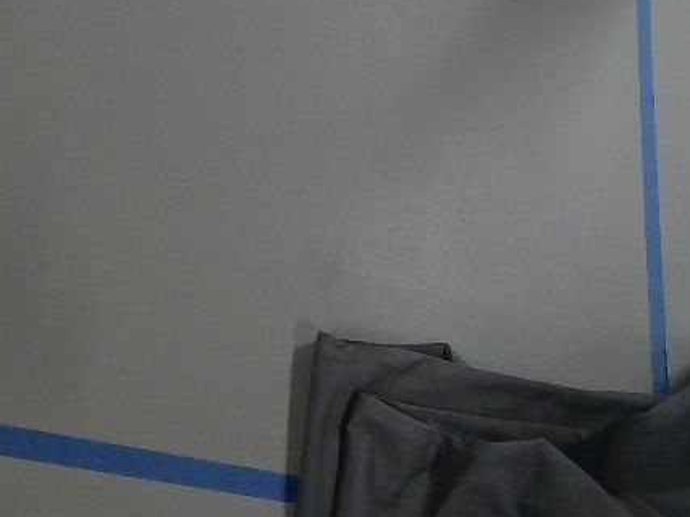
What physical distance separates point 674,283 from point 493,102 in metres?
0.133

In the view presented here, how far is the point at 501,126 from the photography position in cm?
38.2

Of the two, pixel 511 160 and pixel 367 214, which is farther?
pixel 511 160

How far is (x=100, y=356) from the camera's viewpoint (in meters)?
0.275

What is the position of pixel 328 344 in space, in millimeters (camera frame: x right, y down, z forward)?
(-7, 35, 306)

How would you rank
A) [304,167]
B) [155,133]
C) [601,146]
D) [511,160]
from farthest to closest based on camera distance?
[601,146] > [511,160] > [304,167] > [155,133]

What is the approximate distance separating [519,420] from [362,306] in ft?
0.281

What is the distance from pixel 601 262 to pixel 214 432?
212 mm

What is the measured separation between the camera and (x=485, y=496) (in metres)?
0.315

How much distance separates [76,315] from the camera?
0.906 feet

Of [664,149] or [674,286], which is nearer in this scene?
[674,286]

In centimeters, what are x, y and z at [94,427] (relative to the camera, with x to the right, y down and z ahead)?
(-8.9, 6.0, 26.7)

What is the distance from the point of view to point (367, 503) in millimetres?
295

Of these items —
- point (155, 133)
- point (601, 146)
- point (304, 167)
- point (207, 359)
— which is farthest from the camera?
point (601, 146)

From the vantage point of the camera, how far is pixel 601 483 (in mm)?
335

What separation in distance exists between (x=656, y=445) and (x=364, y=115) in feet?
0.664

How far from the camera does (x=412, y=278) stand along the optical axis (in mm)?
335

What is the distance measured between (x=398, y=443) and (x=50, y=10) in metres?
0.230

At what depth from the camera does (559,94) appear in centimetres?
40.5

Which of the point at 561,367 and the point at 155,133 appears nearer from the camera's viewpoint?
the point at 155,133

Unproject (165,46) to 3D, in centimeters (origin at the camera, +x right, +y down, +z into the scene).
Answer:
(-7.8, -9.3, 32.4)

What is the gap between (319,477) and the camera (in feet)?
0.952

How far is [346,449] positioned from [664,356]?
178mm
